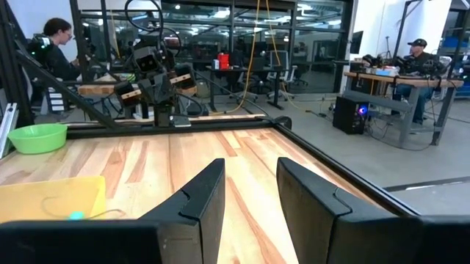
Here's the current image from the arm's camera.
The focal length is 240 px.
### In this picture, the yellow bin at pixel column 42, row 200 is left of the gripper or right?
Left

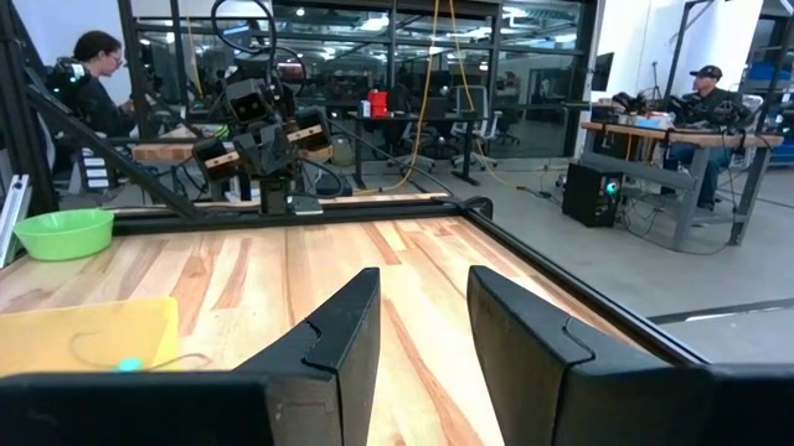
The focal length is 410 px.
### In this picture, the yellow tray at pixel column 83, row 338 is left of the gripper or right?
Left

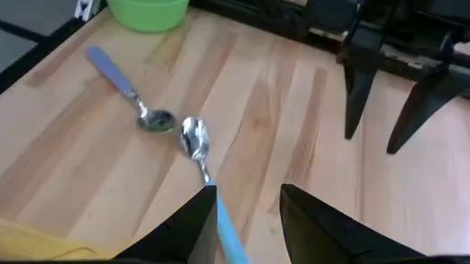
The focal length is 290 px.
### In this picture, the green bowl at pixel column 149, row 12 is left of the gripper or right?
Left

